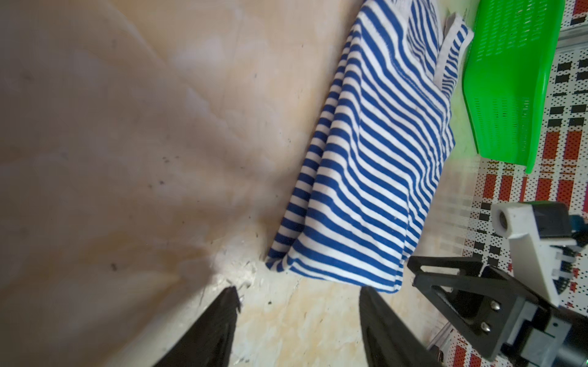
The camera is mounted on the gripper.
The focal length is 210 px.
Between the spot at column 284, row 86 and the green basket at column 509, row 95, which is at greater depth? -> green basket at column 509, row 95
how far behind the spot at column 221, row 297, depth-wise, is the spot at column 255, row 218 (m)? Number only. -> 0.031
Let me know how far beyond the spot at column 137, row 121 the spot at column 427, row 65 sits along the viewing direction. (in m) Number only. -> 0.121
